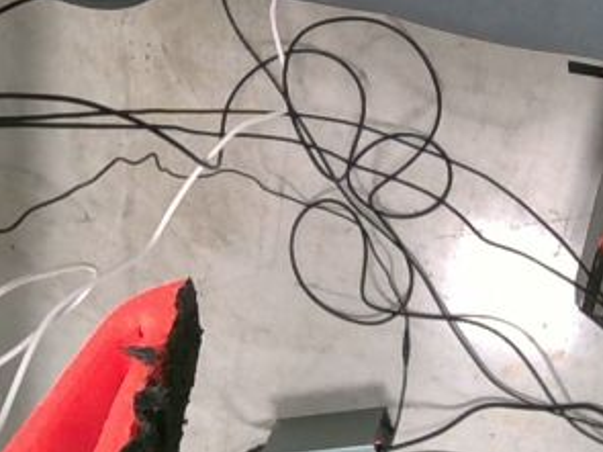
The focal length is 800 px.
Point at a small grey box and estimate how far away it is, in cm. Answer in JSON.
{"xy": [346, 440], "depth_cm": 136.5}
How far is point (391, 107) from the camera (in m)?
1.231
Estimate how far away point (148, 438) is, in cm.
7.4
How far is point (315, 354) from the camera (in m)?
1.416
